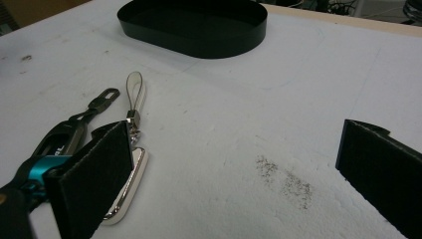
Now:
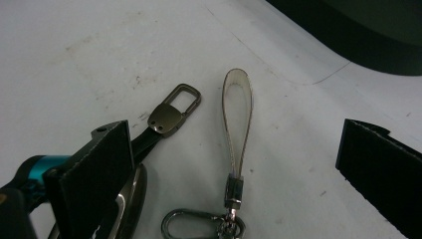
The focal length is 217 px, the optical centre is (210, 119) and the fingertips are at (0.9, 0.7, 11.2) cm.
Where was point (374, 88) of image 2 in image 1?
[214, 65]
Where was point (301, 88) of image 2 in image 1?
[175, 75]
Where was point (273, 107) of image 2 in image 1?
[159, 86]
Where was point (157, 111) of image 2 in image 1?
[94, 101]
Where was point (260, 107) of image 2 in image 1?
[152, 88]
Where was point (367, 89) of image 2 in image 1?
[210, 67]
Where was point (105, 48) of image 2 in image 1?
[63, 87]
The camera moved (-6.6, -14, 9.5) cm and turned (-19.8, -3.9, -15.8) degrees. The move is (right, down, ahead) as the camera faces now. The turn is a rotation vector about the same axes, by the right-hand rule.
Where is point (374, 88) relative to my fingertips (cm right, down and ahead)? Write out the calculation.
In image 1: (214, 65)
Lens distortion: small
Corrected for the turn = (214, 65) rotated by (19.8, 3.9, 15.8) degrees = (259, -20)
Shift in x = 259 - 374 = -115 px
Pixels from centre = 259 - 210 = 49 px
Depth = (focal length * move right - pixels from centre * move ahead) / shift = (217 * (-6.6) - 49 * 9.5) / (-115) = (-1432.2 - 465.5) / (-115) = -1897.7 / (-115) = 16.5 cm
Right of the camera = (x - centre x) * depth / focal length = (374 - 210) * 16.5 / 217 = 12.5 cm
Down from the camera = (y - centre y) * depth / focal length = (88 - 119) * 16.5 / 217 = -2.4 cm
From the fingertips = (right, down, depth) - fingertips = (12.5, -2.4, 16.5) - (0.9, 0.7, 11.2) = (11.6, -3.1, 5.3) cm
Between the fingers? no
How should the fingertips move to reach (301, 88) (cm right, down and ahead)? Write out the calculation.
In image 1: (175, 75)
Lens distortion: small
Corrected for the turn = (175, 75) rotated by (19.8, 3.9, 15.8) degrees = (212, -19)
Shift in y = -19 - 88 = -107 px
Pixels from centre = -19 - 119 = -138 px
Depth = (focal length * move down - pixels from centre * move ahead) / shift = (217 * (-14) - (-138) * 9.5) / (-107) = (-3038 - (-1311)) / (-107) = -1727 / (-107) = 16.1 cm
Right of the camera = (x - centre x) * depth / focal length = (301 - 210) * 16.1 / 217 = 6.8 cm
Down from the camera = (y - centre y) * depth / focal length = (88 - 119) * 16.1 / 217 = -2.3 cm
From the fingertips = (right, down, depth) - fingertips = (6.8, -2.3, 16.1) - (0.9, 0.7, 11.2) = (5.9, -3.0, 4.9) cm
Between the fingers? no
